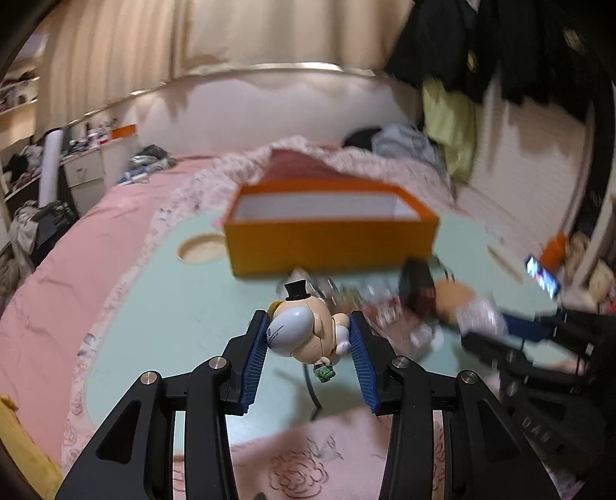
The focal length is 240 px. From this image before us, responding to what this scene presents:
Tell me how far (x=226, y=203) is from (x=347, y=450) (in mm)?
640

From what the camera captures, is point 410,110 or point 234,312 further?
point 410,110

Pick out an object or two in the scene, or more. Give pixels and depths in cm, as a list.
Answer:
- open orange box [331, 231]: 23.0 cm
- pale green table [162, 308]: 20.8 cm

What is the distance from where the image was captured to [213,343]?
0.595 feet

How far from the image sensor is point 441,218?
398 millimetres

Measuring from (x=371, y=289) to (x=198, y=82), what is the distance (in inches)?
59.96

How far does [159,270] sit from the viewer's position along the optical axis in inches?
10.17

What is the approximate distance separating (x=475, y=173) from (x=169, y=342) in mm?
1164

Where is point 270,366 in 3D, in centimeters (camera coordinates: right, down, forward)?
(-2.8, 8.3, 16.7)

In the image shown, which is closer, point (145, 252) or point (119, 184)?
point (145, 252)

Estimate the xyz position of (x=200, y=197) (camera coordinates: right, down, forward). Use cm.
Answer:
(-33.4, -19.2, 68.1)

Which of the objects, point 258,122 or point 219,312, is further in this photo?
point 258,122

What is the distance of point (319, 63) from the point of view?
0.990 metres

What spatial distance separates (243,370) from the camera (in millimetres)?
72

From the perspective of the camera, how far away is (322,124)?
49.60 inches

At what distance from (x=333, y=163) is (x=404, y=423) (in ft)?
3.361

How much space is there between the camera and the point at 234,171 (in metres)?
0.779

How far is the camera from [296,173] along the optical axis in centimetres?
44.9
